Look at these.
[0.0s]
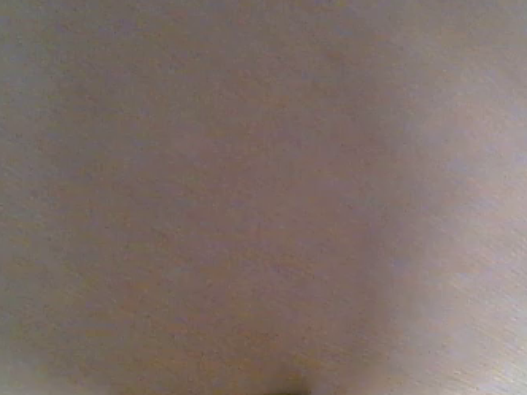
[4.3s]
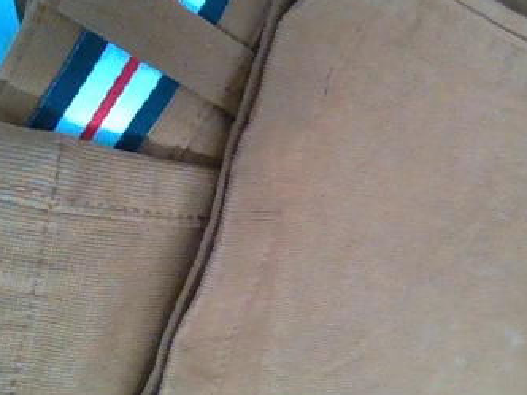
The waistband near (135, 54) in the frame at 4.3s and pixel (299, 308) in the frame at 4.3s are 73 mm apart.
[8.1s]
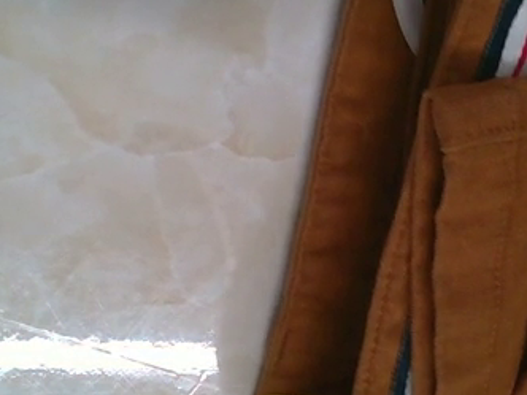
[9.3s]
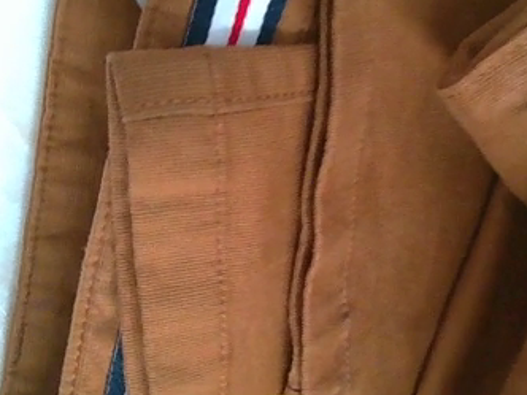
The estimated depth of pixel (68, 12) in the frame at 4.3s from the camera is 117 mm.
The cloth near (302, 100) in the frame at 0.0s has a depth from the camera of 92 mm.
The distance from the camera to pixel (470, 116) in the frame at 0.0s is 95 mm.
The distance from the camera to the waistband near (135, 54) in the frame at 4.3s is 125 mm.
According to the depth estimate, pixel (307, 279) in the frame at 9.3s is 165 mm from the camera.
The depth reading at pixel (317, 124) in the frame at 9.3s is 154 mm.
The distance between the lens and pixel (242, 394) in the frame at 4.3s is 158 mm.
